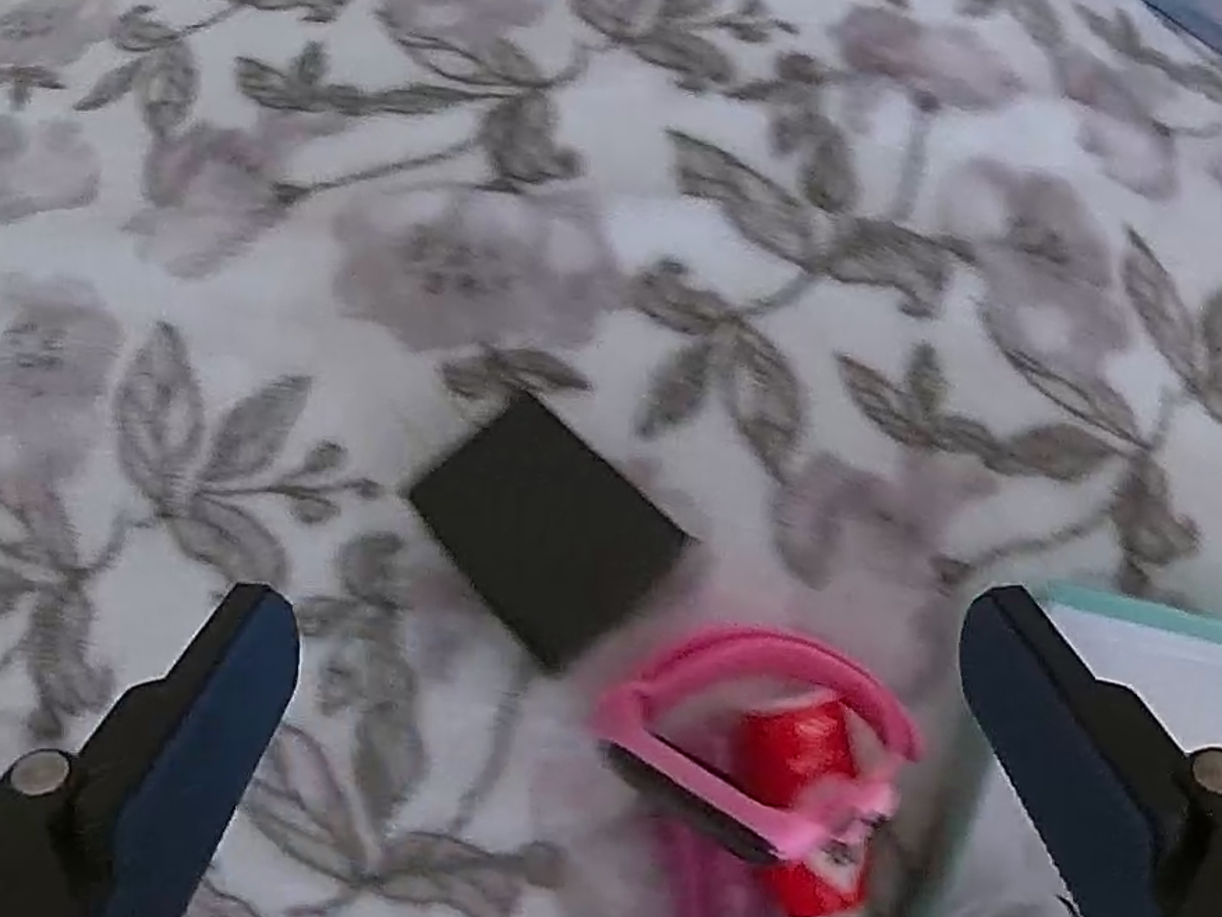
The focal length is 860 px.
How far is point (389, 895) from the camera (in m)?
0.167
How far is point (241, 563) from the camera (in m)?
0.194
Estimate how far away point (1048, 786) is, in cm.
8.2
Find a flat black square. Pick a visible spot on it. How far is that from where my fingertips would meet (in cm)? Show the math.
Where the fingertips would meet: pixel (622, 579), depth ~ 13.1 cm
Flat black square: pixel (548, 533), depth ~ 17.6 cm
Forward = object depth - fingertip depth = 17.6 - 13.1 = 4.5 cm
Right of the fingertips ~ -1.6 cm
Down from the fingertips ~ 0.2 cm
Total distance = sqrt(forward**2 + right**2 + down**2) = sqrt(4.5**2 + (-1.6)**2 + 0.2**2) = 4.8 cm
